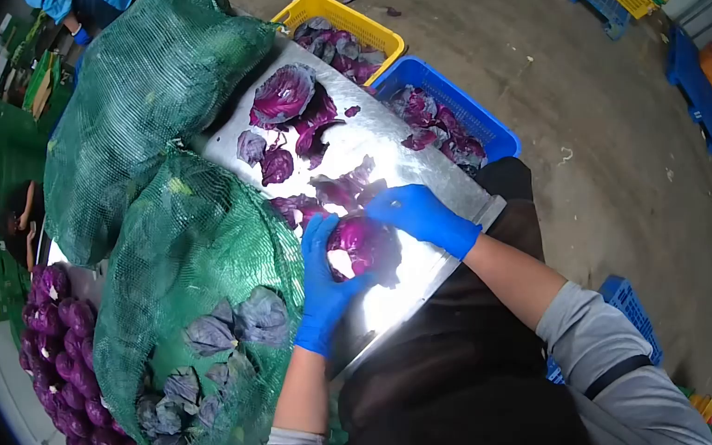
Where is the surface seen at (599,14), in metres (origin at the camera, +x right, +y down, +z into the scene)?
(2.059, -1.809, 1.276)

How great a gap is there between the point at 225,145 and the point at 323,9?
3.667ft

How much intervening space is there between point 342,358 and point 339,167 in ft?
1.123

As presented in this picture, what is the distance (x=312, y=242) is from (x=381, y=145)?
21.8cm

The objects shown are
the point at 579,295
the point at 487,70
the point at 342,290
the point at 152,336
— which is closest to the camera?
the point at 579,295

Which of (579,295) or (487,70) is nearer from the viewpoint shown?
(579,295)

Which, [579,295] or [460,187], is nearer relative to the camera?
[579,295]

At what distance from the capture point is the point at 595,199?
1.288 m

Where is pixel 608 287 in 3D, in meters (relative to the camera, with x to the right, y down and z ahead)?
(1.561, 0.448, 1.240)

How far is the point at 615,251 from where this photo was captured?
4.338 ft

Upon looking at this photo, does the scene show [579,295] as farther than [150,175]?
No

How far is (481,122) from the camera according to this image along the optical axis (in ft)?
3.539

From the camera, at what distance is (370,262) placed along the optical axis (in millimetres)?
381

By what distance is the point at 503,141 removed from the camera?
105.6 centimetres

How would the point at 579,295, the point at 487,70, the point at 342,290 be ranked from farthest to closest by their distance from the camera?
the point at 487,70
the point at 342,290
the point at 579,295

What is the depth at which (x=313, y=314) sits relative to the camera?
0.364m

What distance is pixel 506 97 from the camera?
1308 mm

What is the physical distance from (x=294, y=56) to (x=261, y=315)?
52.0 centimetres

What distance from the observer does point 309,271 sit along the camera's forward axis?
38.6 cm

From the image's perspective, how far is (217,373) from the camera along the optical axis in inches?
19.95

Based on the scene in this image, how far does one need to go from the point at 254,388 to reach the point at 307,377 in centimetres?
15.4

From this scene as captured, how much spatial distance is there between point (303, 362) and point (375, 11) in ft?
5.773

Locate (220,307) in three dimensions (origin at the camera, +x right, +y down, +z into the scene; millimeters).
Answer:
(-269, 167, 504)
